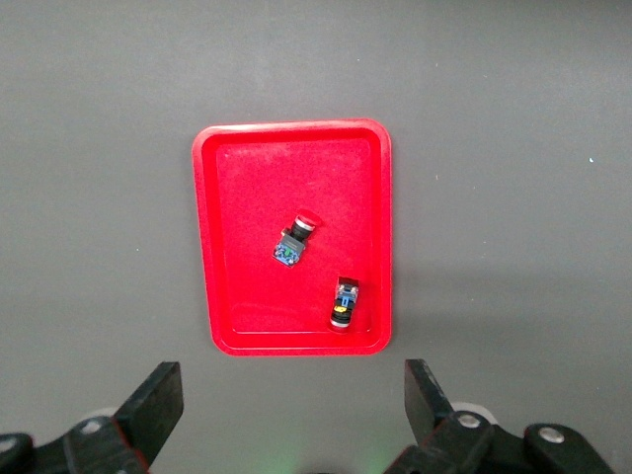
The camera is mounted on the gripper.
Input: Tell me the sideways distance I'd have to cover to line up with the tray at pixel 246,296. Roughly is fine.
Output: 10 cm to the left.
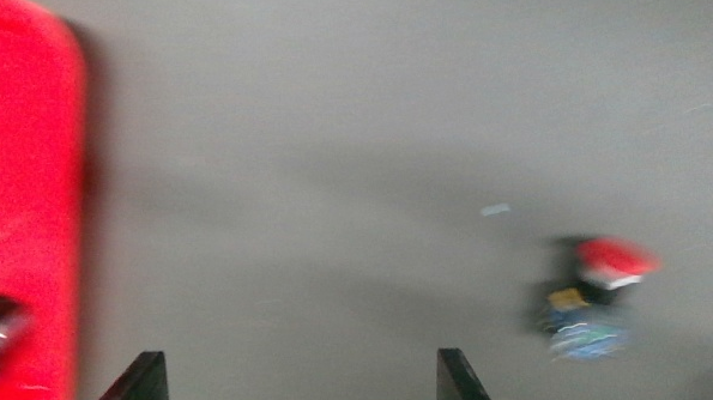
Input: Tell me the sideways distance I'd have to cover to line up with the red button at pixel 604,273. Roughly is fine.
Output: 19 cm to the right.
